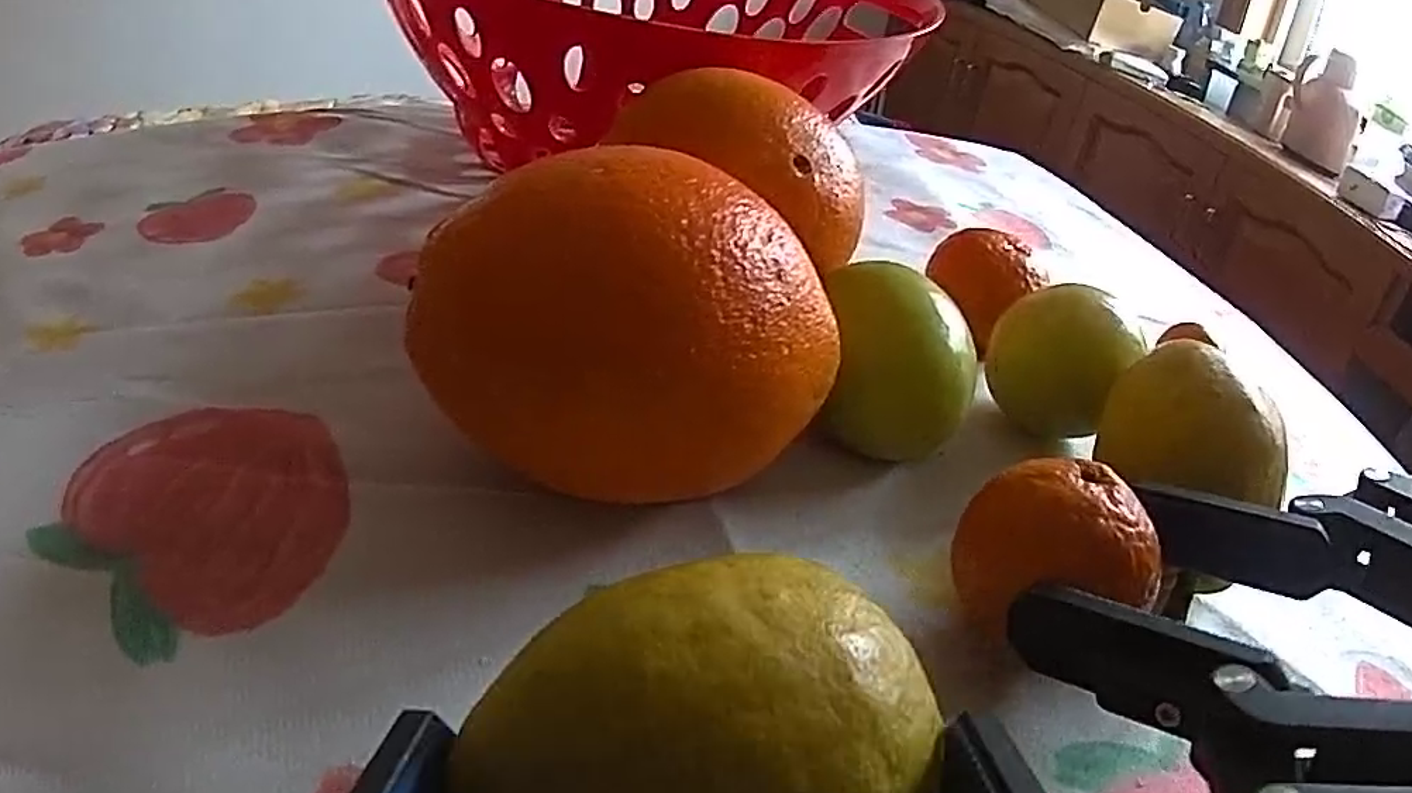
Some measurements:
1. Counting pixel columns from the left edge, does the big orange at (622, 326) sit in a lower-numbered column than the green apple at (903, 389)?
yes
2. If the robot finishes with the green apple and moves on to the big orange at (622, 326), is its sideways motion in the image to the left or right?
left
